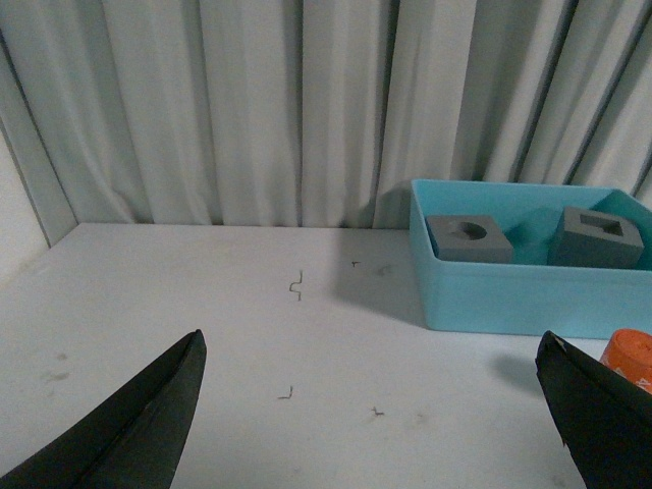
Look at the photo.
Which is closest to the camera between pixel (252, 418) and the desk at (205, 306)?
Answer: pixel (252, 418)
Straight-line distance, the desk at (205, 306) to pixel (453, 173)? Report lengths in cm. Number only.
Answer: 42.0
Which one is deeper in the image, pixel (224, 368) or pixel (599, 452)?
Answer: pixel (224, 368)
